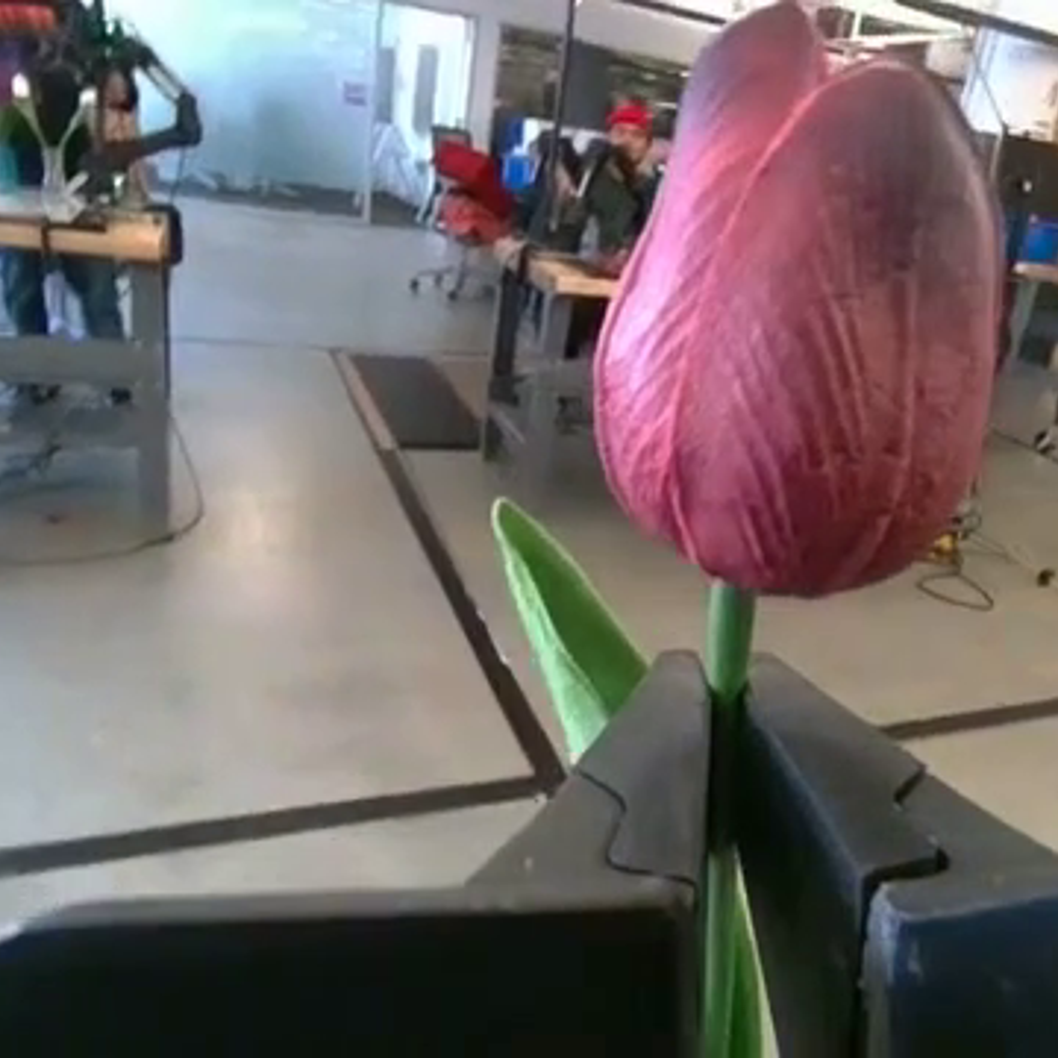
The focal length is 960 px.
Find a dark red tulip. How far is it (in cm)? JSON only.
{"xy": [794, 357], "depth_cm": 8.2}
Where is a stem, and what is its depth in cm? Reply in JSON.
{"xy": [730, 603], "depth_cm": 9.5}
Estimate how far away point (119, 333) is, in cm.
276.1
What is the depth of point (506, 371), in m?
3.67
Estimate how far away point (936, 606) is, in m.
3.20
